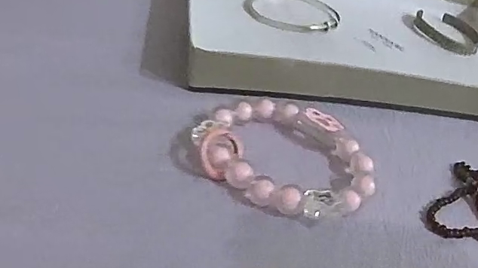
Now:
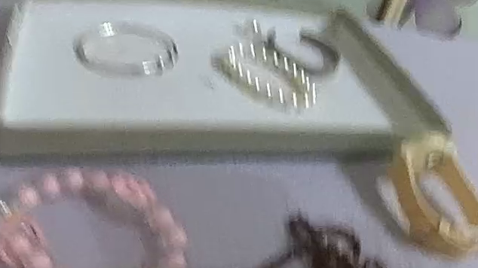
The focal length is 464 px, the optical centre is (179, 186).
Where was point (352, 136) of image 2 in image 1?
out of view
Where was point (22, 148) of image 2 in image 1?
[210, 80]
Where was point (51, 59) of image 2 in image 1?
[227, 12]
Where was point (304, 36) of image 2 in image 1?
[446, 18]
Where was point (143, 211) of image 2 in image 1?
[332, 139]
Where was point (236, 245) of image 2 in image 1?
[412, 178]
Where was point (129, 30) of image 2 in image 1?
out of view
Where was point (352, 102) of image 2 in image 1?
out of view
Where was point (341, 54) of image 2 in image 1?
out of view
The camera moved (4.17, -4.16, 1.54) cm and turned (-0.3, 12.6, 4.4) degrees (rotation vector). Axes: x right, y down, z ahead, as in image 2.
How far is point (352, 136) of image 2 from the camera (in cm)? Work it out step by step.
Same point in image 1: out of view, so can't triangulate
Depth by eye ≈ 27.1 cm
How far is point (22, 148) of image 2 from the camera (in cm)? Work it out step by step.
Same point in image 1: (210, 80)
Lens distortion: too large to triangulate
Depth by eye ≈ 23.3 cm
